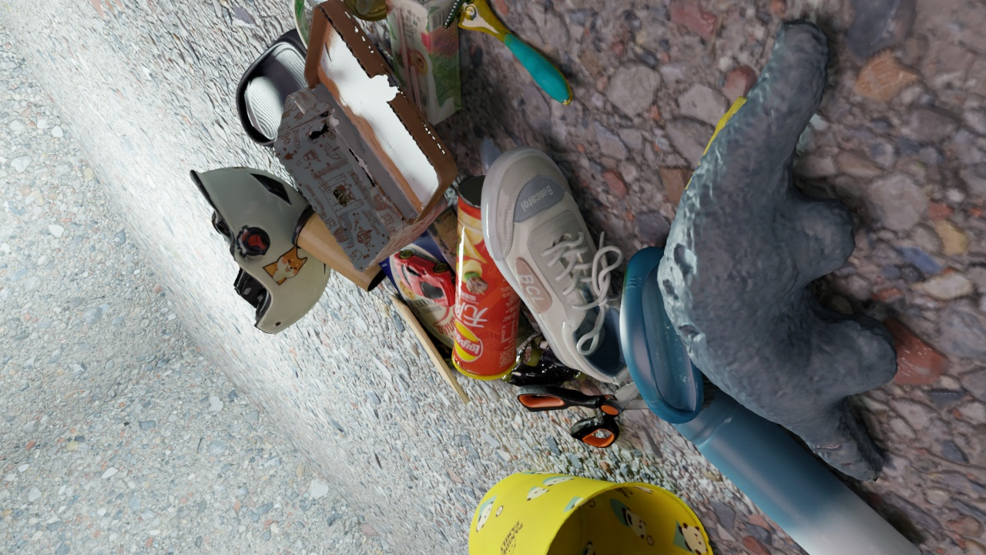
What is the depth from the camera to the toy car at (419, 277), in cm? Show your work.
Opposite edges: (392, 258), (454, 291)
Physical size across the view ≈ 8.2 cm
Size in the image = √((454 - 392)² + (291 - 258)²) = 70 px
Focal length ≈ 710 px
Distance = focal length × physical size / size in the image = 710 × 8.2 / 70 = 83.2 cm
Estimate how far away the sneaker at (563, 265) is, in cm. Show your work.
Opposite edges: (491, 163), (627, 373)
Physical size across the view ≈ 22.0 cm
Size in the image = √((627 - 491)² + (373 - 163)²) = 250 px
Distance = focal length × physical size / size in the image = 710 × 22.0 / 250 = 62.5 cm
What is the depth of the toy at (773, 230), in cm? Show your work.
Opposite edges: (779, 29), (878, 478)
Physical size across the view ≈ 31.1 cm
Size in the image = √((878 - 779)² + (478 - 29)²) = 460 px
Distance = focal length × physical size / size in the image = 710 × 31.1 / 460 = 48.0 cm
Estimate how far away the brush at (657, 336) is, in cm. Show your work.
Opposite edges: (630, 258), (683, 424)
Physical size across the view ≈ 13.7 cm
Size in the image = √((683 - 630)² + (424 - 258)²) = 174 px
Distance = focal length × physical size / size in the image = 710 × 13.7 / 174 = 55.9 cm
